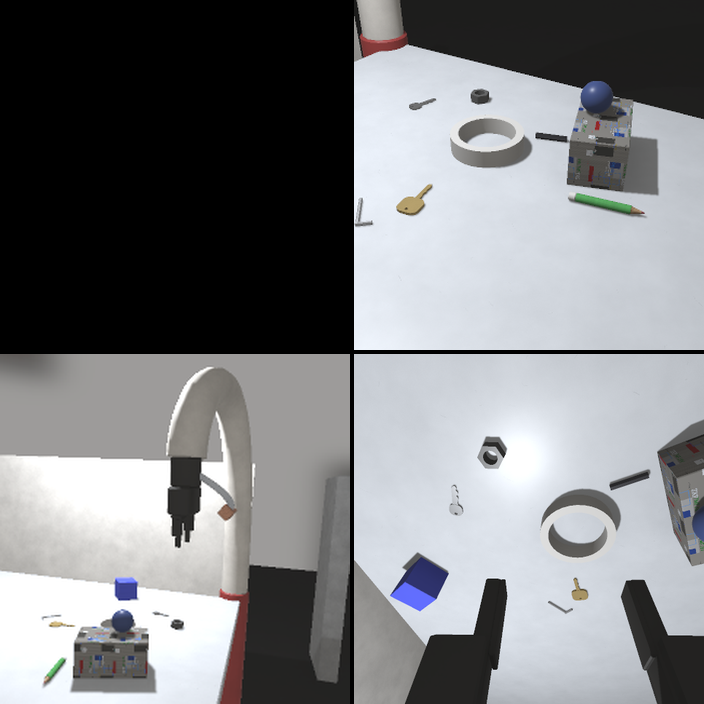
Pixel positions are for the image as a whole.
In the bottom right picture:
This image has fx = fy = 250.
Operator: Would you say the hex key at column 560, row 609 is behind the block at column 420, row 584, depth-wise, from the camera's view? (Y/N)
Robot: Y.
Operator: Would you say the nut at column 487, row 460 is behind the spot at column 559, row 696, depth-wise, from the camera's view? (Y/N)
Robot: N.
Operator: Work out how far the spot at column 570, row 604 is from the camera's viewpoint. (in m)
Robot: 0.448 m.
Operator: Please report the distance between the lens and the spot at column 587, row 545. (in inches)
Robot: 13.8 in.
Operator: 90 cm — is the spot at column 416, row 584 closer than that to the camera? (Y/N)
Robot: Y.
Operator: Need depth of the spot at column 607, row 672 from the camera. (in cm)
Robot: 60.8 cm.
